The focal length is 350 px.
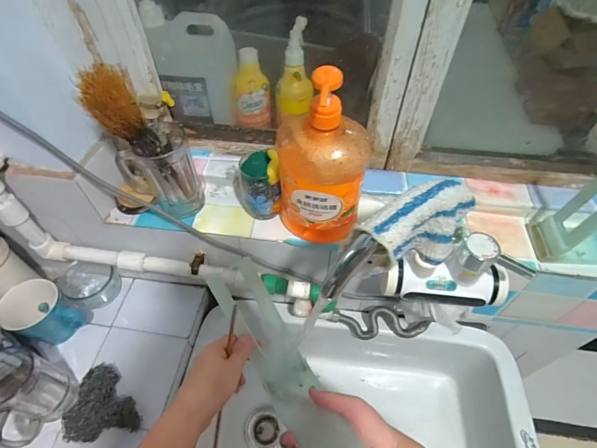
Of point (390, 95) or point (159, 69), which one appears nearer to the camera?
point (390, 95)

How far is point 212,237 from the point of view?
0.568 m

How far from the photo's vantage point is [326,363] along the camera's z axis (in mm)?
819

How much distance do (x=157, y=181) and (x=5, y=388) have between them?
0.382m

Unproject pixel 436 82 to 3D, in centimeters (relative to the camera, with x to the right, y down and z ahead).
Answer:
(19.1, -19.6, 48.9)

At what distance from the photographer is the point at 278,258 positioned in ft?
1.994

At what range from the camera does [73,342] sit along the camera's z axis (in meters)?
0.660

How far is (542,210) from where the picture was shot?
57.4cm

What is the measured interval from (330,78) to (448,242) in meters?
0.204

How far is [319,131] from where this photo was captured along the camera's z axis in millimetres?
419

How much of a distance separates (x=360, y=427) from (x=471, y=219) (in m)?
0.376

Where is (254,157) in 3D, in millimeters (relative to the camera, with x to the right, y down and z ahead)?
(-66, -100, 531)

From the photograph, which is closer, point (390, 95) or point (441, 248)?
point (441, 248)

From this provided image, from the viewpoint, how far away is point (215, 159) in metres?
0.624

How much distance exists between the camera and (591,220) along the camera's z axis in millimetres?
478

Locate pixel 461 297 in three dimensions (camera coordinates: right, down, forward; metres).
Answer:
(0.231, 0.104, 0.502)

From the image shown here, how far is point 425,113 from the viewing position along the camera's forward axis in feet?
1.726

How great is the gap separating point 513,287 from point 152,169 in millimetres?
616

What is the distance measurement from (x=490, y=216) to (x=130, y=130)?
1.813 feet

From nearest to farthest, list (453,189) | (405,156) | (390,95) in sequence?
(453,189) < (390,95) < (405,156)

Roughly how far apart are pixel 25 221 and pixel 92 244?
113mm

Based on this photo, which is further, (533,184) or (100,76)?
(533,184)

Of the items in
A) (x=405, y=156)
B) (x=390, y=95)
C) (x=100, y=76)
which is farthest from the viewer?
(x=405, y=156)
